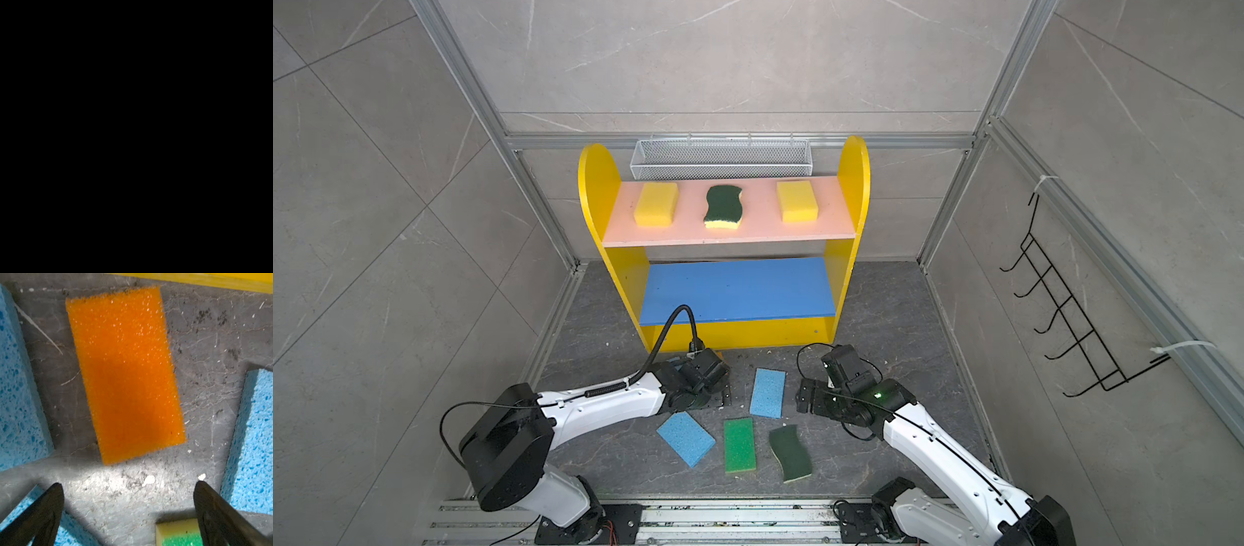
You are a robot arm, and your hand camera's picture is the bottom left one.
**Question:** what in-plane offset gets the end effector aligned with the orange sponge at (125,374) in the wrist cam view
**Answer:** 0.1 cm left / 5.5 cm up

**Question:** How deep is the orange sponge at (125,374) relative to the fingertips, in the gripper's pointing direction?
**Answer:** 5.0 cm

